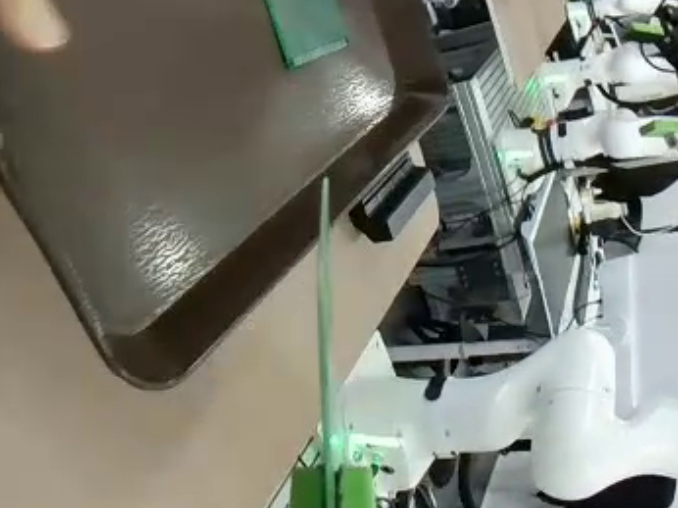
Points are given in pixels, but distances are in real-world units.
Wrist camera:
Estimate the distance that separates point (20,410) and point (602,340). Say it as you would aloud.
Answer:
seventy-nine centimetres
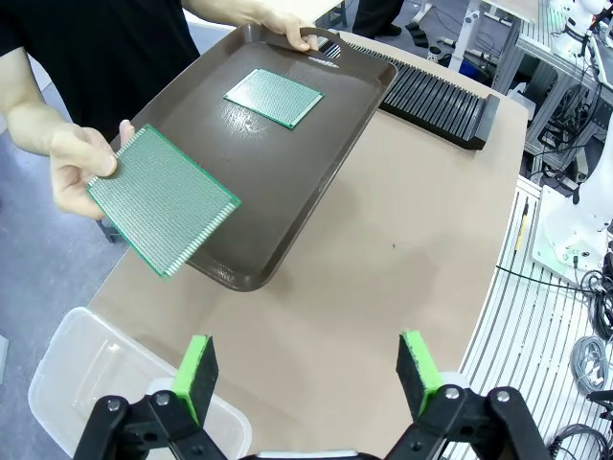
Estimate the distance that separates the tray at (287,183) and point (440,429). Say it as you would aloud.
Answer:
thirty-five centimetres
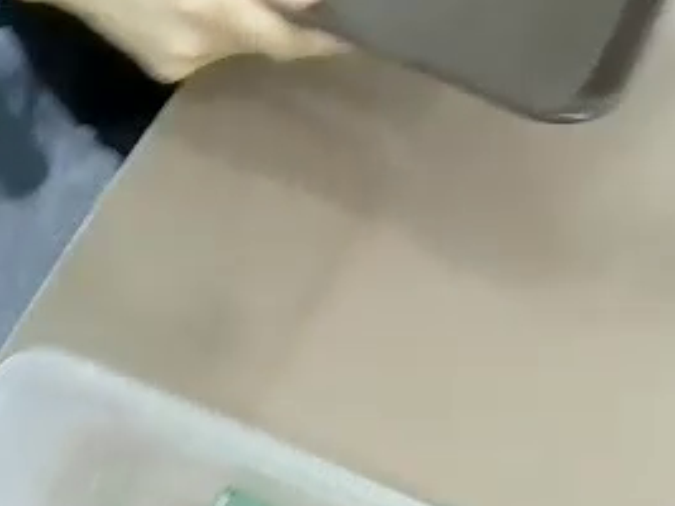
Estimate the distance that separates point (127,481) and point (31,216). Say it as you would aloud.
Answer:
one hundred thirteen centimetres
